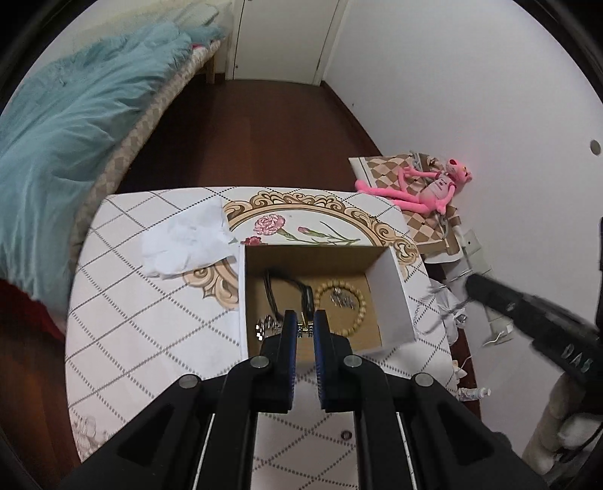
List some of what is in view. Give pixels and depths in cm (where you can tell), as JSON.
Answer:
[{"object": "box", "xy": [391, 297], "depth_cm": 26.3}, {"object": "wooden bead bracelet", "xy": [359, 315]}, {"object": "small gold earring", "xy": [304, 328], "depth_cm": 25.3}, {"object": "black band", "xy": [308, 297]}]

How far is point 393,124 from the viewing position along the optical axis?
106.0 cm

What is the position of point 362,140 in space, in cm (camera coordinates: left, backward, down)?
(-39.9, -137.0, -76.7)

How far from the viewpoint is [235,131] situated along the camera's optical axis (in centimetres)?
115.8

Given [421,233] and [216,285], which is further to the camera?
[421,233]

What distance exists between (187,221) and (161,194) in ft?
0.29

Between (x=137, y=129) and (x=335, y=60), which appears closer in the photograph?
(x=137, y=129)

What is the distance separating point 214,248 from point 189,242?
0.121 feet

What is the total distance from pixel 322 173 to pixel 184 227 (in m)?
0.94

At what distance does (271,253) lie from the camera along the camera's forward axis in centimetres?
24.8

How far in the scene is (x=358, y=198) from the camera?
40.8 cm

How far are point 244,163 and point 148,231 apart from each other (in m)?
0.86

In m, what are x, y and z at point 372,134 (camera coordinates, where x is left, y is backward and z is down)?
(-0.443, -1.285, -0.776)

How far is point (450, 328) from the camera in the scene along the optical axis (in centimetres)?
63.1

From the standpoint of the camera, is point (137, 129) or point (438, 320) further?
point (137, 129)

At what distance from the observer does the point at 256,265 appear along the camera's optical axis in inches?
10.47

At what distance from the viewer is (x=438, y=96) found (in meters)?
0.70

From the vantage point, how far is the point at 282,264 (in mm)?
273
